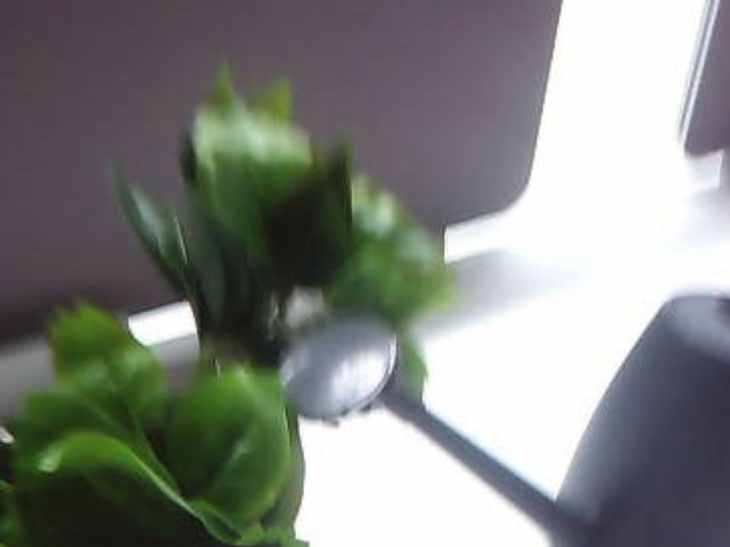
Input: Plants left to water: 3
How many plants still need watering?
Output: 3 plants
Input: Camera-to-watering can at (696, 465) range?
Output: The camera is 47.6 cm from the watering can at (696, 465).
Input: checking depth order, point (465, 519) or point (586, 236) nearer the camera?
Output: Point (465, 519) sits closer.
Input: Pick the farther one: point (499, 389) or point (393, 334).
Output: Point (499, 389) is more distant.
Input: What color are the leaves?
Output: The leaves are green.
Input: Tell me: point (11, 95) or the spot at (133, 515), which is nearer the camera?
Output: That would be the spot at (133, 515).
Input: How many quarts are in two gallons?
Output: 8 quarts
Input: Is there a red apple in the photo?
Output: No, there isn't.
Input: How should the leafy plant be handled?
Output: Touch it gently so the leaves don't bend or tear.
